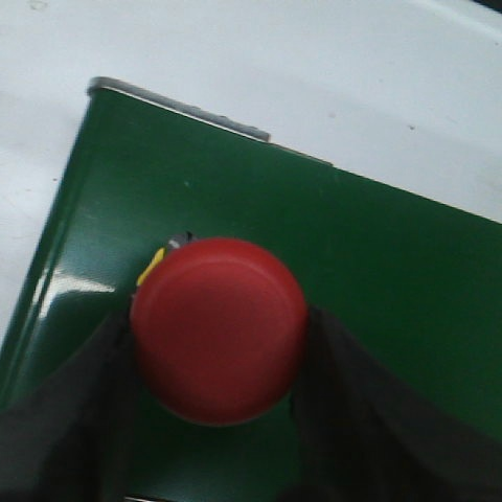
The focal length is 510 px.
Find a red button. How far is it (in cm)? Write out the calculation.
Position in the image: (219, 311)
Edges: (219, 237), (219, 424)
Apparent size = 424 - 237 = 187 px
Real size ≈ 4.1 cm
Distance = focal length × real size / apparent size = 510 × 4.1 / 187 = 11.2 cm
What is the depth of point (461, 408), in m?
0.23
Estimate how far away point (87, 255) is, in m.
0.20
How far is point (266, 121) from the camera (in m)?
0.31
